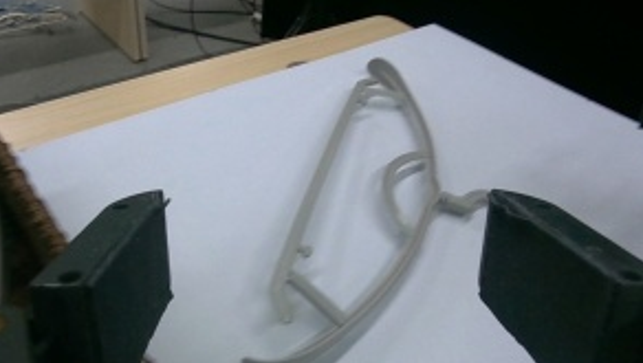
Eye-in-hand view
Is it point (135,58) or point (373,335) that's closer to the camera?
Answer: Point (373,335).
Which has the lower depth value, point (113,309) or point (9,128)?
Answer: Point (113,309).
What's the camera depth reading for point (102,168) in cm?
Answer: 40.4 centimetres.
If you measured straight from point (135,58) to point (307,152) with a ruler, what would you get in cm?
Answer: 161.7 centimetres.
